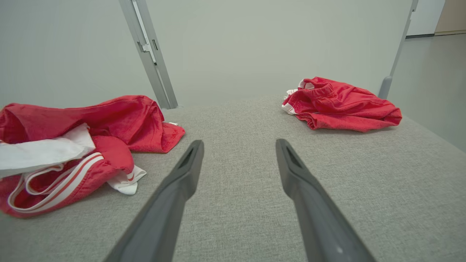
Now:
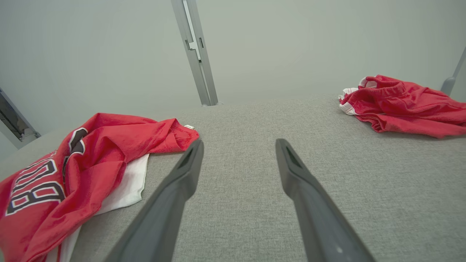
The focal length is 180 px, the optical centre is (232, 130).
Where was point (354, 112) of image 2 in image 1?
[294, 111]
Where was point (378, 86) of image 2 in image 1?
[314, 87]
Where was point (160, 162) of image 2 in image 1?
hidden
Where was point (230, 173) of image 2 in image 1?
hidden
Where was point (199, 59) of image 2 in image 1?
[154, 62]
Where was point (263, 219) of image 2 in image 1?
[199, 222]
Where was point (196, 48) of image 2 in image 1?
[150, 50]
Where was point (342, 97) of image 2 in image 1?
[286, 98]
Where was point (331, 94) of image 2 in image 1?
[279, 95]
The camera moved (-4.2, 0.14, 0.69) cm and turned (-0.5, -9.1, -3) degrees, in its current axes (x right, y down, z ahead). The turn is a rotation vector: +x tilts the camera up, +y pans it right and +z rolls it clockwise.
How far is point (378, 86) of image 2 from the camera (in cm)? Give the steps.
In image 1: (314, 87)
Lens distortion: too large to triangulate
Depth by eye ≈ 29.0 cm
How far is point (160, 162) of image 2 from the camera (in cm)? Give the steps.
In image 1: hidden, so can't triangulate
Depth by eye ≈ 28.4 cm
